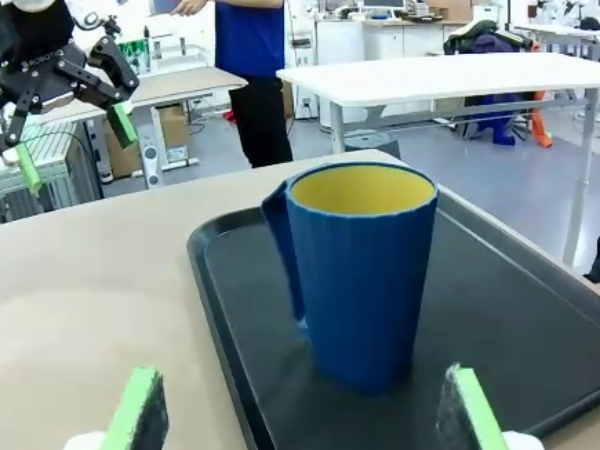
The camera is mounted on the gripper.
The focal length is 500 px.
Q: Teleop here, how wide is the mug seen at [357, 272] so I can set the jaws (millimetres)? Answer in a sentence.
A: It measures about 71 mm.
Q: The length of the mug seen at [357, 272] is what (millimetres)? Tell me briefly.
A: Looks like 133 mm.
Q: Depth check: which is nearer the camera, the tray seen at [548, 355] or the mug seen at [357, 272]? Answer in a sentence.
A: I'd say the mug.
